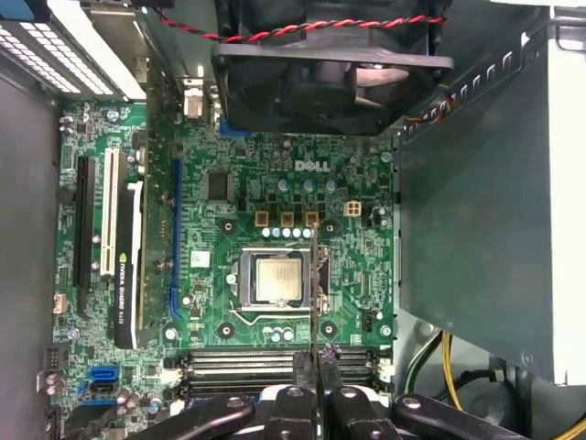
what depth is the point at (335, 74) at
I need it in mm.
159 mm.
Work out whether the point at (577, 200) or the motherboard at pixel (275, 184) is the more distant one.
The motherboard at pixel (275, 184).
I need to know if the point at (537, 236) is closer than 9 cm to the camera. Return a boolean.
False
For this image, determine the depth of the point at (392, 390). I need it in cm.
25.4 cm.
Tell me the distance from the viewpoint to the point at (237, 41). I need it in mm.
129 mm.
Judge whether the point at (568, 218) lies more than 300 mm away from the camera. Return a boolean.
False
